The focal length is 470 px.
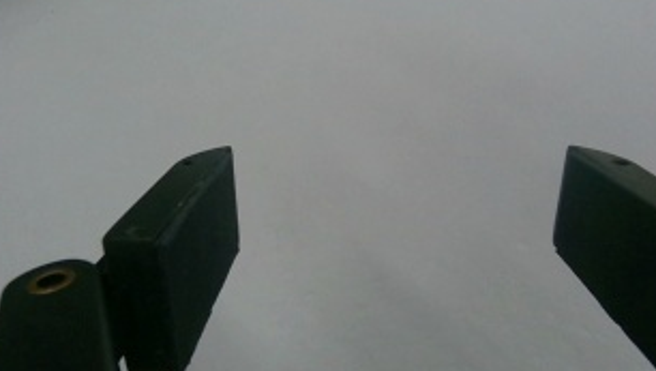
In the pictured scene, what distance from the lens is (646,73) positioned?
19.8 cm

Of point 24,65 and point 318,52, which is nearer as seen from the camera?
point 318,52

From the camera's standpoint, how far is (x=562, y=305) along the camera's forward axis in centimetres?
15.9

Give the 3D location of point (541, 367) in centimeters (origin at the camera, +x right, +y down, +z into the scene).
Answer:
(7.0, 5.9, 15.1)

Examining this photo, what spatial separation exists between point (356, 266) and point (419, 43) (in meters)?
0.115

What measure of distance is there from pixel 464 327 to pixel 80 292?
129mm

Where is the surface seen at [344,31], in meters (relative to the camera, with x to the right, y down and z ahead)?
(0.008, -0.079, 0.233)

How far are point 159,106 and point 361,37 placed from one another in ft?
0.339

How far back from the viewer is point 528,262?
168 mm

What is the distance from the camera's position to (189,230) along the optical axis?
75mm

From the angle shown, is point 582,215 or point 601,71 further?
point 601,71

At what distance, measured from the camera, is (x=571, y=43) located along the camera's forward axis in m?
0.211

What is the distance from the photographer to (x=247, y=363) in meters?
0.165

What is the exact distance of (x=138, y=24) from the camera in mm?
253

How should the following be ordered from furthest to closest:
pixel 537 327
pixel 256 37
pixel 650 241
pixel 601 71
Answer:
1. pixel 256 37
2. pixel 601 71
3. pixel 537 327
4. pixel 650 241

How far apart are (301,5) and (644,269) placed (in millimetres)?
214

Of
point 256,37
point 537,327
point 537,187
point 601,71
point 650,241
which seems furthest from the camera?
point 256,37

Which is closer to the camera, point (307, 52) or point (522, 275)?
point (522, 275)

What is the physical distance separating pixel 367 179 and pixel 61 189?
0.134 m

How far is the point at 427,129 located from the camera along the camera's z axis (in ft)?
0.653

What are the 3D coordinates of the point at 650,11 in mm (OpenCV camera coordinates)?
(158, -85, 214)

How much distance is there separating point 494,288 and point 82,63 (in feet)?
0.742

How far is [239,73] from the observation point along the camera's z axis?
22.8 cm
